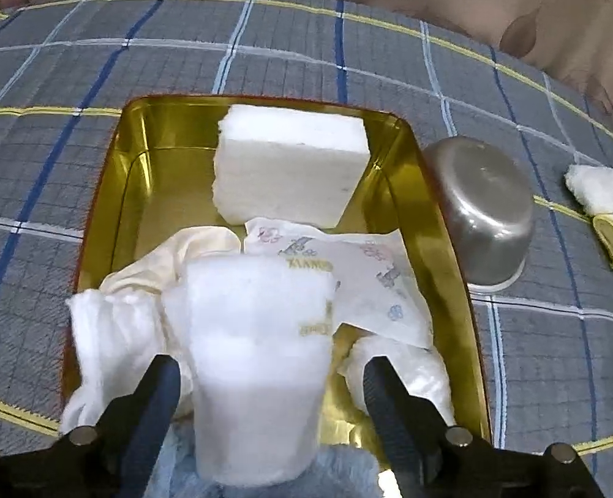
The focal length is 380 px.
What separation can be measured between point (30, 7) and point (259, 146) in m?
0.460

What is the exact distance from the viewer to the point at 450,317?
0.176m

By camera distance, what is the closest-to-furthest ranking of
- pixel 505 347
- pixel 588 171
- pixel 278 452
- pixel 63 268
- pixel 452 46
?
pixel 278 452 → pixel 63 268 → pixel 505 347 → pixel 588 171 → pixel 452 46

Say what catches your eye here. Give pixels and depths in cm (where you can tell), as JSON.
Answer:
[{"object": "gold tray", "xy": [419, 183], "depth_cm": 21.1}, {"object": "white towel", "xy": [100, 346], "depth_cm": 10.7}, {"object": "cream cloth", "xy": [179, 260]}, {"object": "printed tissue pack", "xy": [357, 279], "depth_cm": 17.5}, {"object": "white foam block", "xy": [289, 169], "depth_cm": 18.2}, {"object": "white fluffy cloth", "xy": [256, 364], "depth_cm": 11.9}]

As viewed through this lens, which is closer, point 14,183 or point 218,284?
point 218,284

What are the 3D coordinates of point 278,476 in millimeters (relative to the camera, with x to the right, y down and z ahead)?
(-9, 83, 119)

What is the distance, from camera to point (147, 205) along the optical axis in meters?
0.208

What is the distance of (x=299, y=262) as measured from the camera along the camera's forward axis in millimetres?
132

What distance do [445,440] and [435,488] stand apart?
1.2 centimetres

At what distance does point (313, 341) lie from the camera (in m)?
0.127

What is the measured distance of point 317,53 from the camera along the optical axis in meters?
0.330

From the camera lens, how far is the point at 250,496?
0.119 m

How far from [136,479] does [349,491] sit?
3.67 inches

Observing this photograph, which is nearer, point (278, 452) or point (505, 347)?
point (278, 452)

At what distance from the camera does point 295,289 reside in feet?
0.421

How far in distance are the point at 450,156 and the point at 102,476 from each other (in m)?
0.248

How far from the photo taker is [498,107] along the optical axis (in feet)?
1.201

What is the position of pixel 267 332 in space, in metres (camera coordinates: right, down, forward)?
(-0.013, 0.028, 0.123)
